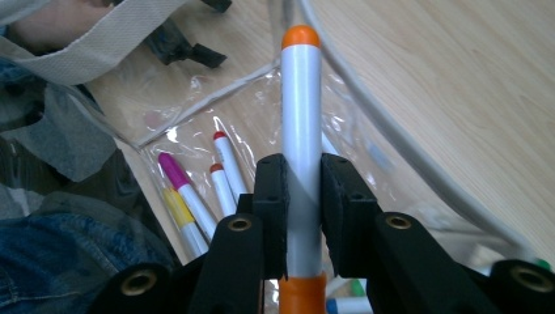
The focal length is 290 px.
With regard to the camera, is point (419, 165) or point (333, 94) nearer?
point (419, 165)

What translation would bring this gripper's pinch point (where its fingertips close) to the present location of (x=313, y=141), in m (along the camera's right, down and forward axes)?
(0.006, -0.012, 0.000)

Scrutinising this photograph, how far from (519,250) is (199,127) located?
14.04 inches

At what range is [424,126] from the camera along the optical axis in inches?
12.56

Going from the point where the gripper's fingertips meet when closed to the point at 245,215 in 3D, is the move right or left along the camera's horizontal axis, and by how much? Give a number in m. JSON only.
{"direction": "left", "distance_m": 0.017}

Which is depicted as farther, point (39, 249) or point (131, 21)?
point (39, 249)

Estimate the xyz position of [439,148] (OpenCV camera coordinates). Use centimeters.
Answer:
(17.8, -0.9, 31.1)

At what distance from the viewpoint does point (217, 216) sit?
0.986 feet

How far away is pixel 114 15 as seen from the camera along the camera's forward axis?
180 millimetres

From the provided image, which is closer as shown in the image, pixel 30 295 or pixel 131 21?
pixel 131 21

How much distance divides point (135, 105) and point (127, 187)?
0.358 feet

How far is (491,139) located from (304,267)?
312 mm

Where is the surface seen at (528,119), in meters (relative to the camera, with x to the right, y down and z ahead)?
(0.281, -0.042, 0.316)

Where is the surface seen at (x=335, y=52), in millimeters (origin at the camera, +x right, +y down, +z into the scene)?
(72, -128, 350)

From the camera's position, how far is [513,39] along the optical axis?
344 millimetres

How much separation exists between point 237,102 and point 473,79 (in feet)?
0.914

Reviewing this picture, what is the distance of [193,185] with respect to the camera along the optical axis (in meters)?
0.311

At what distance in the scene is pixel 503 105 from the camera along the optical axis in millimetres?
322

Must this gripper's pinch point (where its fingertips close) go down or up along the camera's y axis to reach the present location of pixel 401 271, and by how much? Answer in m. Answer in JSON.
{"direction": "down", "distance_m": 0.017}

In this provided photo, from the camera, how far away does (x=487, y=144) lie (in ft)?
1.017

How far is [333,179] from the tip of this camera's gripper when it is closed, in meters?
0.024

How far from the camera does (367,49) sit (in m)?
0.350

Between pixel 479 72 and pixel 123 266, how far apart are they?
46.3 cm

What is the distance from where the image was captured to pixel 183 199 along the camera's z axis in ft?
0.965

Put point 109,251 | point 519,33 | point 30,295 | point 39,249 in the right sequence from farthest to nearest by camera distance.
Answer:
point 519,33 → point 109,251 → point 39,249 → point 30,295

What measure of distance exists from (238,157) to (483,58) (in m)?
0.315

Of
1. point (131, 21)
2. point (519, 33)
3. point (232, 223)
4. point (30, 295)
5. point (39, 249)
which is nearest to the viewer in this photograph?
point (232, 223)
